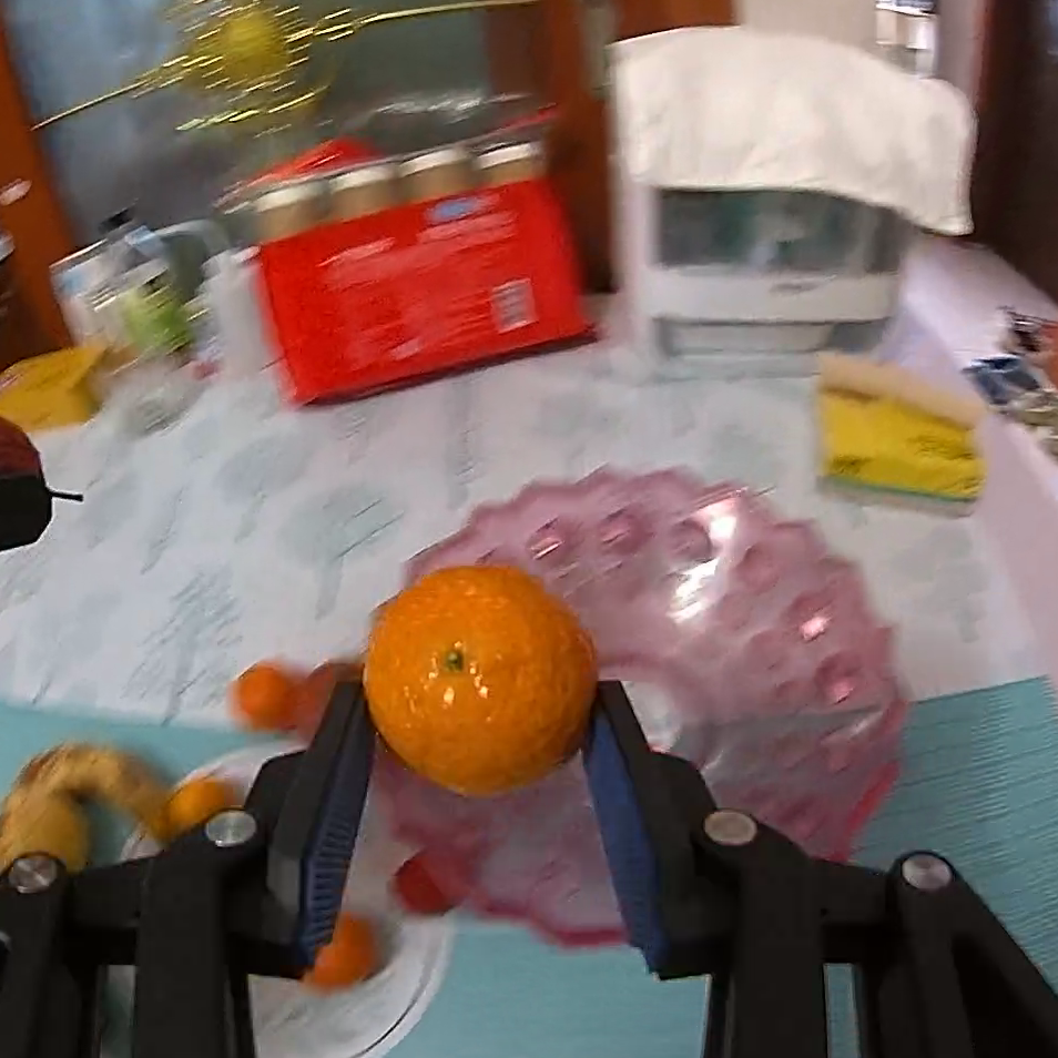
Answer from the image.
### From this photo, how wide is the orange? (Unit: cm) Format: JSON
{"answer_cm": 3.7}

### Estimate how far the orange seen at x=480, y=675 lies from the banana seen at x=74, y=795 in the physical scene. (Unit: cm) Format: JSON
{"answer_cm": 38.8}

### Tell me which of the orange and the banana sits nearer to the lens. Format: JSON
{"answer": "orange"}

